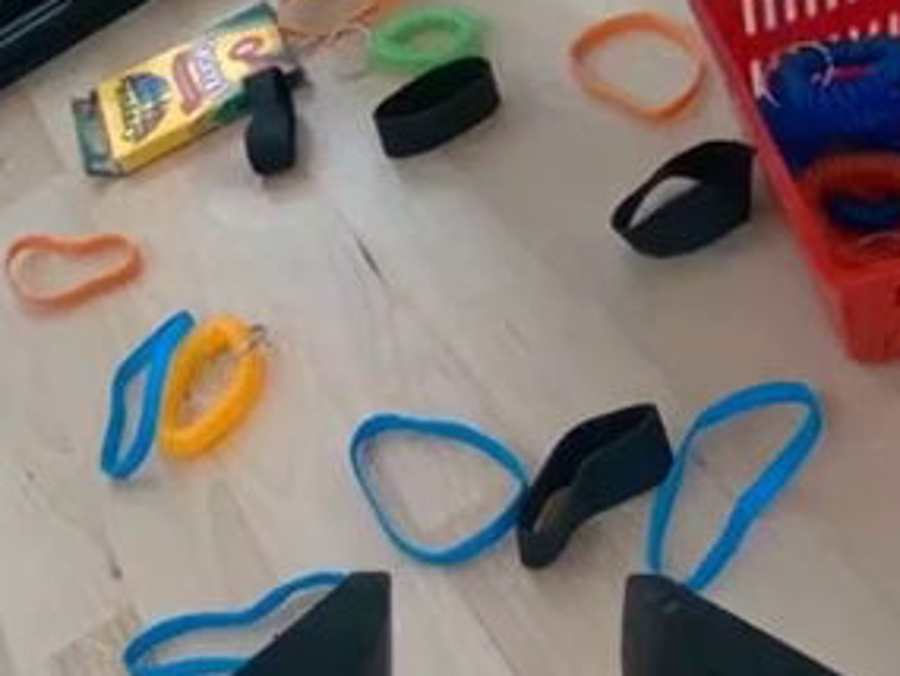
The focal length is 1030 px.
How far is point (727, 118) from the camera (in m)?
0.389
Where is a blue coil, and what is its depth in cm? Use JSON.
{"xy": [832, 96], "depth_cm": 33.6}
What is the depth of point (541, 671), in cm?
29.0
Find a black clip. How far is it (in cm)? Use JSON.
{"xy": [595, 475], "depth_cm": 30.2}
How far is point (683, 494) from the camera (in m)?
0.307
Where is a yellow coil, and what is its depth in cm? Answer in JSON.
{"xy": [219, 383], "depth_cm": 39.1}
